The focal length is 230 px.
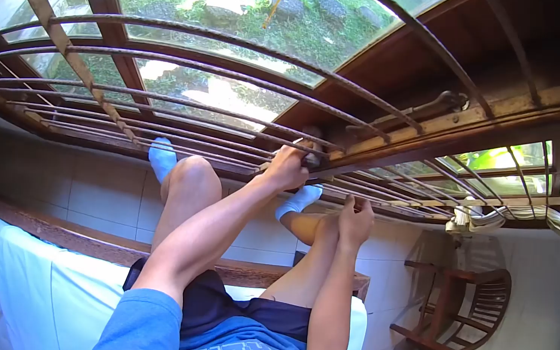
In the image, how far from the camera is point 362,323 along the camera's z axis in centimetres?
56.8

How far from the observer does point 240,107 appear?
1818 mm

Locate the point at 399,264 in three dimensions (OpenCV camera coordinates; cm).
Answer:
(92.8, 67.0, 151.3)

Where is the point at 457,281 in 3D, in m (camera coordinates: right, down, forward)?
(1.299, 0.732, 1.168)

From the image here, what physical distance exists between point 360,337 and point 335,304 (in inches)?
13.87

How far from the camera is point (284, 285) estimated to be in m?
0.473

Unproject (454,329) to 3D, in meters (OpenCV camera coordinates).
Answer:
(1.424, 1.191, 1.125)

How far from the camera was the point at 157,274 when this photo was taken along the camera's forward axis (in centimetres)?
24.6

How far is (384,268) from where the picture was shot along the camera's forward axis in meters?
1.456

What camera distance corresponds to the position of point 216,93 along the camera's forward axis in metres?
1.813

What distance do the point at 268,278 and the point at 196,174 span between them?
1.164ft

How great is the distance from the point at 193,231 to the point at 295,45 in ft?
7.429

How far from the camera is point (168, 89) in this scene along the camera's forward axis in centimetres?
167.9

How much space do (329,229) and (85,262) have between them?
60.5 cm

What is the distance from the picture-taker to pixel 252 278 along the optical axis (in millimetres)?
561

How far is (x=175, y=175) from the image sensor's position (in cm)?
38.5
